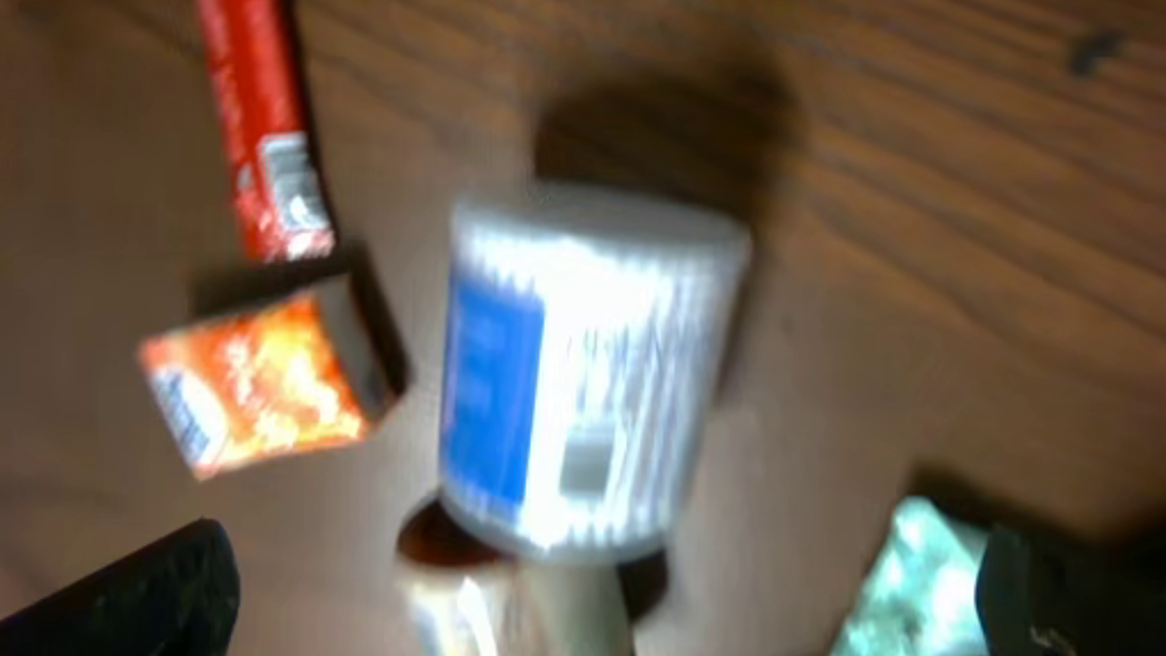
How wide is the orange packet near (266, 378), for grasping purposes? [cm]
Around 4.9 cm.
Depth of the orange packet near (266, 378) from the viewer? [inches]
Around 9.5 in.
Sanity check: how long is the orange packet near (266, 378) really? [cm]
Around 7.6 cm.
